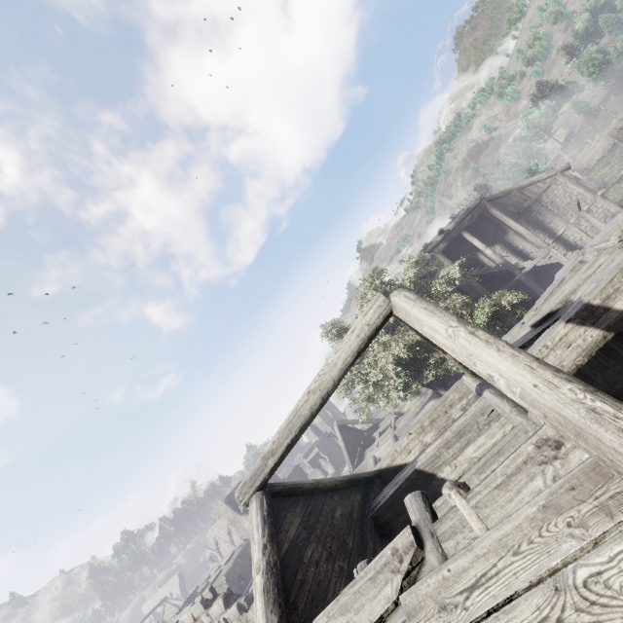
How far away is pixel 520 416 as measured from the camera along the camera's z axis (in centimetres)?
544

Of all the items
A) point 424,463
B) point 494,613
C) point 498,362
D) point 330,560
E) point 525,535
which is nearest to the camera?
point 494,613

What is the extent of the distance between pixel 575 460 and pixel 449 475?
5169mm

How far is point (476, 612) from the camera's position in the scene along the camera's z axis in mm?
2369

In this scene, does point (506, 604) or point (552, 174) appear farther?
point (552, 174)

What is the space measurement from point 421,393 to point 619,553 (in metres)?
28.6

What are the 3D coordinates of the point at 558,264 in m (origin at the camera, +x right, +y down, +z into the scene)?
(17.27, -3.30, 21.80)

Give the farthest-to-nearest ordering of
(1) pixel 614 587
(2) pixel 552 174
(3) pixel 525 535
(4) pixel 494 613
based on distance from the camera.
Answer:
(2) pixel 552 174
(3) pixel 525 535
(4) pixel 494 613
(1) pixel 614 587

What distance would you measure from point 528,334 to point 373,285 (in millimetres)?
9826

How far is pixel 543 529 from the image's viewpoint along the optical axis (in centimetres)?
244

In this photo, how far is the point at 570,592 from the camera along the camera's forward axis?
2094mm

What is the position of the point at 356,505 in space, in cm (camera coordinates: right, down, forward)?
(116, 496, 795)

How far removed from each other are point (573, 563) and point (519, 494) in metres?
0.60

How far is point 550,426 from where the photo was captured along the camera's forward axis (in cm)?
267

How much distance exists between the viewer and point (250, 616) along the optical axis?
10.9m

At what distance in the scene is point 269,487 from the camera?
6.42 m

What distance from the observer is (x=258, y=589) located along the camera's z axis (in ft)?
15.2

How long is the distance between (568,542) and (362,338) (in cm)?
354

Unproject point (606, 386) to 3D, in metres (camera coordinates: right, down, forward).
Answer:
(8.20, 2.09, 8.64)

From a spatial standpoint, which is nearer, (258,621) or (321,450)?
(258,621)

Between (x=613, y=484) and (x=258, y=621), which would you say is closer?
(x=613, y=484)

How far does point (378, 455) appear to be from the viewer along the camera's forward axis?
2352 cm

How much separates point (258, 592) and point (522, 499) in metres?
4.07
